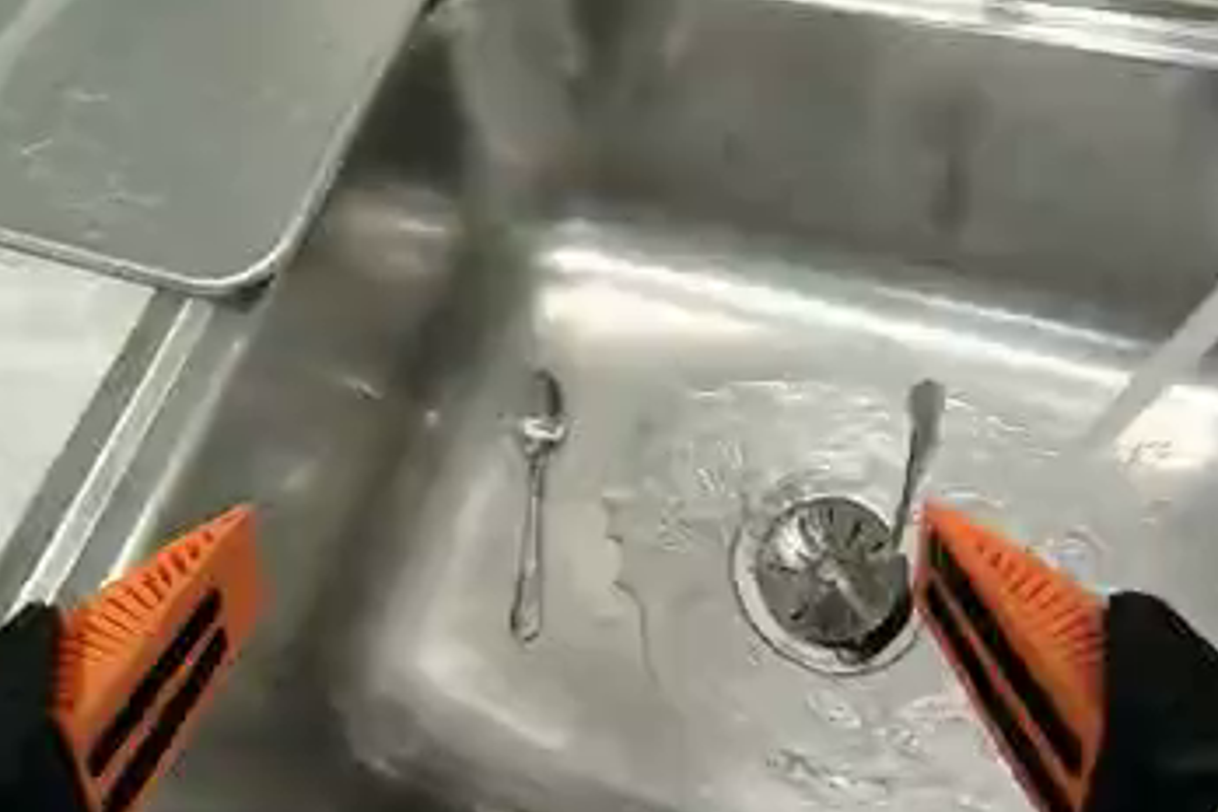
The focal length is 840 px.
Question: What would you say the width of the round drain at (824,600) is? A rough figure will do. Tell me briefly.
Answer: Somewhere near 4in.

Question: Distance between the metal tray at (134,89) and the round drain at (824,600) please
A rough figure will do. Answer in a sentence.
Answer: They're about 18in apart.

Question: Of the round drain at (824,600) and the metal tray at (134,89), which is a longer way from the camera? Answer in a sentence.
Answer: The round drain is deeper.

